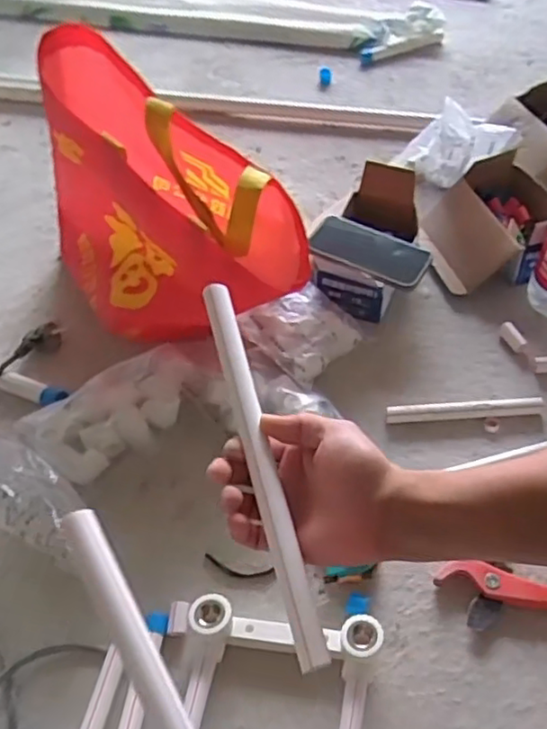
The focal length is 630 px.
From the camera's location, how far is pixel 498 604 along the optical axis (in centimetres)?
61.8

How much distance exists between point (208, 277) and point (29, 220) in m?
0.48

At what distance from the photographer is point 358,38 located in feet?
4.47

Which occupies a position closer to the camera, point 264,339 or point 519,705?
point 519,705

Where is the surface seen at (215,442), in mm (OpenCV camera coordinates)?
(-66, 96, 767)

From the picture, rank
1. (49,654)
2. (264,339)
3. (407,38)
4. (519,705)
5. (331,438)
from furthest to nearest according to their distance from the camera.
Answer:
(407,38)
(264,339)
(49,654)
(519,705)
(331,438)

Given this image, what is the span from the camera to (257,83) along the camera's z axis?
132.3 centimetres

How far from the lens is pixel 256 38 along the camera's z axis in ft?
4.59

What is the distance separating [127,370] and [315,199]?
0.46m

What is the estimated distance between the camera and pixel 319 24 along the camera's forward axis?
139.5cm

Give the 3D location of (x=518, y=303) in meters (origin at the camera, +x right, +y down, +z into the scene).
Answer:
(0.354, -0.086, 0.888)

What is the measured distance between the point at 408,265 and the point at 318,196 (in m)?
0.29

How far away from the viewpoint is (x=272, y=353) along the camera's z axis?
0.82 meters

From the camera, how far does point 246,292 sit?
2.464 feet

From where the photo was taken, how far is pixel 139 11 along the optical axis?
4.691ft

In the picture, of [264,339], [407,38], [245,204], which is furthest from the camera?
[407,38]

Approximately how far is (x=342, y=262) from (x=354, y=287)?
3.8cm

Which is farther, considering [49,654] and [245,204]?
[245,204]

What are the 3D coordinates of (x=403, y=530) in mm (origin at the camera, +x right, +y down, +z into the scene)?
(87, 112, 406)

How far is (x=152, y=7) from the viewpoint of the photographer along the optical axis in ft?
4.74

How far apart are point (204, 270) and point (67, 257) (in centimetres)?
32.6

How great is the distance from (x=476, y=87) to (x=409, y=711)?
1.15 m

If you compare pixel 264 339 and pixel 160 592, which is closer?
pixel 160 592
